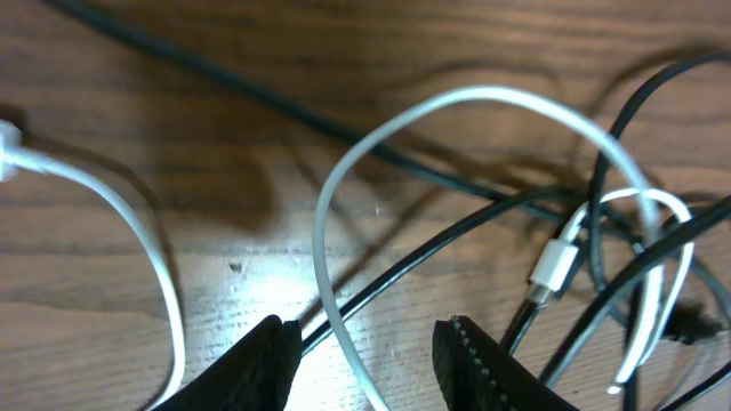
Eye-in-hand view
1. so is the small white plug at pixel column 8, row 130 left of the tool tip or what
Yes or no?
yes
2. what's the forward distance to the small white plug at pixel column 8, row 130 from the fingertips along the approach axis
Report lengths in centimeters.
2.0 centimeters
